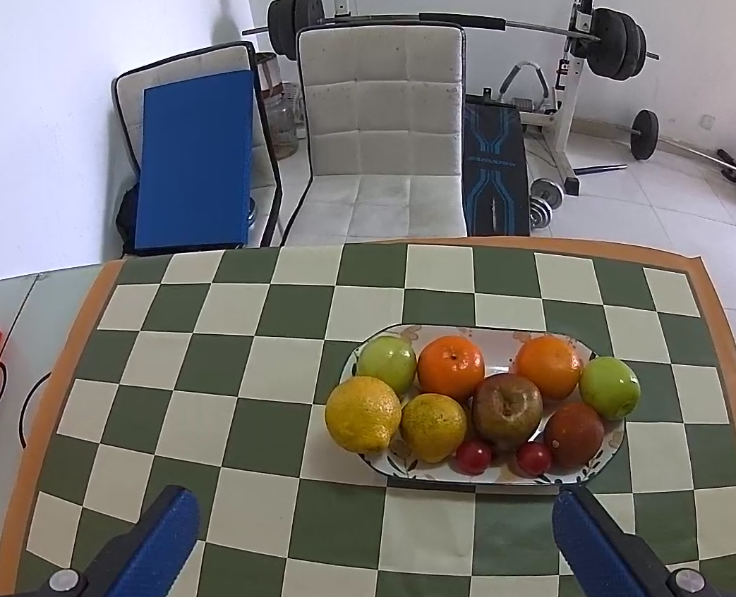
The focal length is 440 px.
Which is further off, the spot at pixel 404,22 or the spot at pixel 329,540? spot at pixel 404,22
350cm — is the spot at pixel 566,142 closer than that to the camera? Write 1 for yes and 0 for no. 1
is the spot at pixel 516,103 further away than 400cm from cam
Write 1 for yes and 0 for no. 0
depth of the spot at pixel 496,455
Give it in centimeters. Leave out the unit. 35.3
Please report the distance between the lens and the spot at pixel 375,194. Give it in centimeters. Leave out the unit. 109.5
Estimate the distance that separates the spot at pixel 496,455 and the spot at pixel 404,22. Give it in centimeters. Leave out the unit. 95.8
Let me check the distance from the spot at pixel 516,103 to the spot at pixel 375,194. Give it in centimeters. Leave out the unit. 134.1
